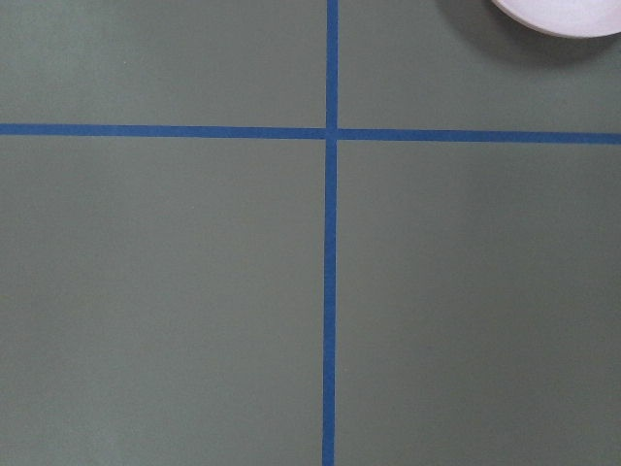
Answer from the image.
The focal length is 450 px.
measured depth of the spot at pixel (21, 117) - 15.5 inches
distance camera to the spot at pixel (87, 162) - 15.4 inches
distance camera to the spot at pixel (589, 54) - 15.8 inches
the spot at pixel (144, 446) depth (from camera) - 14.9 inches
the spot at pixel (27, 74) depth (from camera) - 15.5 inches
